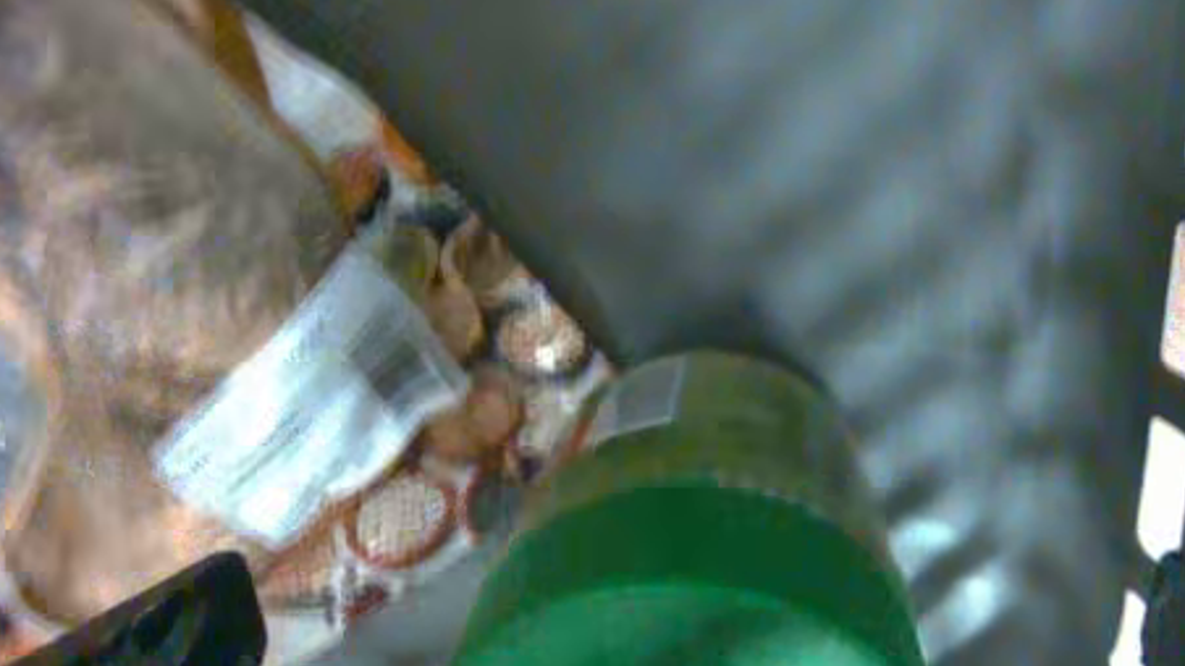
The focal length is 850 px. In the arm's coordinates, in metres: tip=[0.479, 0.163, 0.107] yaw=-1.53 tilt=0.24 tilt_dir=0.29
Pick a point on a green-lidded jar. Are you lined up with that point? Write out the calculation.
Green-lidded jar: at (680, 565)
Where the gripper would land: (709, 598)
Offset right in the picture ≈ -0.003 m
Offset up in the picture ≈ 0.005 m
Picture right, in the arm's axes = (cos(yaw), sin(yaw)) = (cos(-1.53), sin(-1.53)) = (0.041, -0.999)
Picture up, in the arm's axes = (-sin(yaw), cos(yaw)) = (0.999, 0.041)
Move = offset right × picture right + offset up × picture up = -0.003 × (0.041, -0.999) + 0.005 × (0.999, 0.041) = (0.005, 0.003) m
Target = tip + move = (0.479, 0.163) + (0.005, 0.003) = (0.484, 0.166) m
Length of the move = √(0.005² + 0.003²) = 0.006 m
Lined up (within 0.02 m)? 0.006 < 0.02, so yes
